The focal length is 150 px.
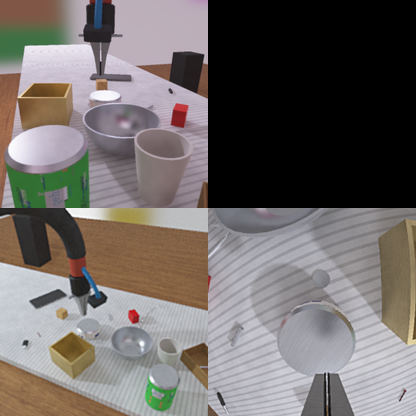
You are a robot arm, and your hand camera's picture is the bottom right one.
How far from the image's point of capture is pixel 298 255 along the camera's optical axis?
6.60 inches

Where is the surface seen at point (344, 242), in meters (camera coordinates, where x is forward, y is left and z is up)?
(0.159, -0.034, 0.081)

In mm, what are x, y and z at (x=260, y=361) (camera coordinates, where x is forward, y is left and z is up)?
(204, 77, -69)

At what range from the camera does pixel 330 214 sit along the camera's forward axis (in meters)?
0.153

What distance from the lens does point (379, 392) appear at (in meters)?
0.199

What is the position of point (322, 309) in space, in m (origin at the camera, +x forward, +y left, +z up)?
(0.144, -0.010, 0.003)

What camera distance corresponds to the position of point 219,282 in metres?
0.184

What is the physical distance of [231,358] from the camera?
209 mm

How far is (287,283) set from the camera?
0.578 ft

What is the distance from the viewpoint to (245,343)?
0.200 metres

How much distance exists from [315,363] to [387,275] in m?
0.122

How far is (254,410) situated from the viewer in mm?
234

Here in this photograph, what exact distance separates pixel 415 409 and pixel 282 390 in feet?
0.864

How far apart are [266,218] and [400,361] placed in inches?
10.27

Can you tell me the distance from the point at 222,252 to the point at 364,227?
184mm

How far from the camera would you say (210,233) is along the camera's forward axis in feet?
0.555
